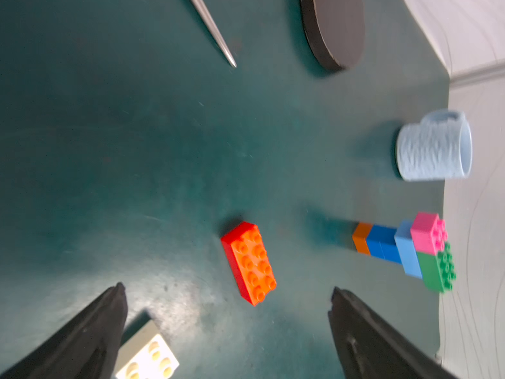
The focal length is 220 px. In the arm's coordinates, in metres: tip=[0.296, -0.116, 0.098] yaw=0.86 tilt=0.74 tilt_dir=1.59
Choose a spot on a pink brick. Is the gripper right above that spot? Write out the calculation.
Pink brick: pixel (428, 232)
Where the gripper would land: (163, 248)
Error right in the image ≈ 0.268 m
Error up in the image ≈ -0.007 m (measured parallel to the ground, though from here the point appears above the landing spot)
Image right, in the arm's axes = (cos(yaw), sin(yaw)) = (cos(0.86), sin(0.86)) = (0.652, 0.758)
Image up, in the arm's axes = (-sin(yaw), cos(yaw)) = (-0.758, 0.652)
Move = error right × image right + error up × image up = 0.268 × (0.652, 0.758) + (-0.007) × (-0.758, 0.652) = (0.180, 0.199) m
Goal = tip + move = (0.296, -0.116) + (0.180, 0.199) = (0.476, 0.083) m
Length of the move = √(0.180² + 0.199²) = 0.268 m
Lined up (within 0.02 m)? 0.268 ≥ 0.02, so no
